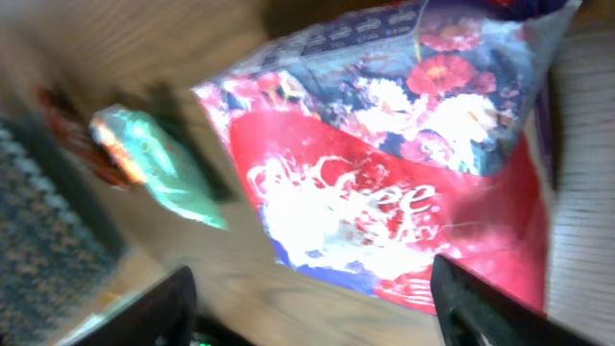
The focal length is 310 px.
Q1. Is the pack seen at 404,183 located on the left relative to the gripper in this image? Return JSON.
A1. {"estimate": false}

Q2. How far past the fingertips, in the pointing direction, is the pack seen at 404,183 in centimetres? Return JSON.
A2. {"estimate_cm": 1.5}

